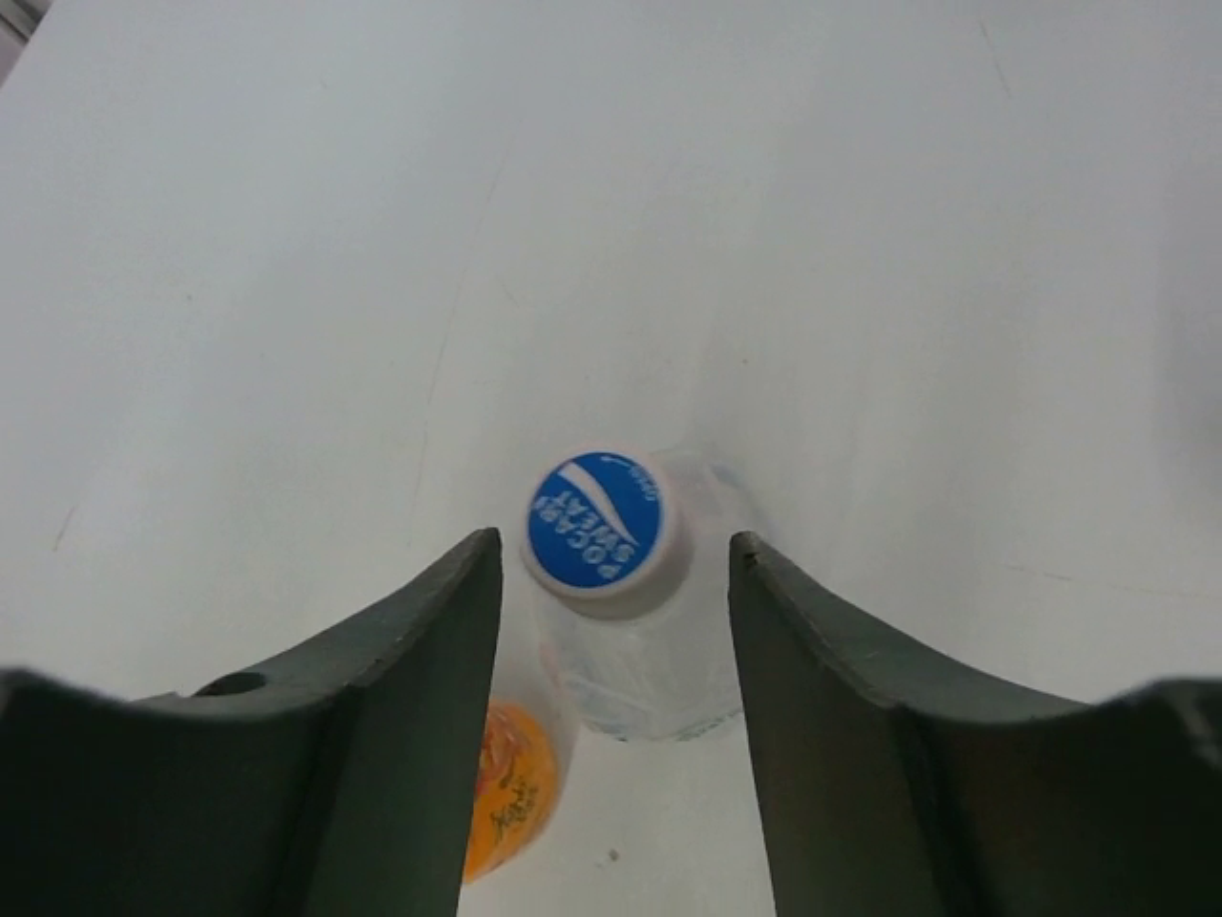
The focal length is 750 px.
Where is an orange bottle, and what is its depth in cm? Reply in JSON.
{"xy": [520, 774], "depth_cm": 25.9}
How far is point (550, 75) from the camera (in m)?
0.44
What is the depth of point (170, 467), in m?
0.40
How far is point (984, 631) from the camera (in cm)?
28.8
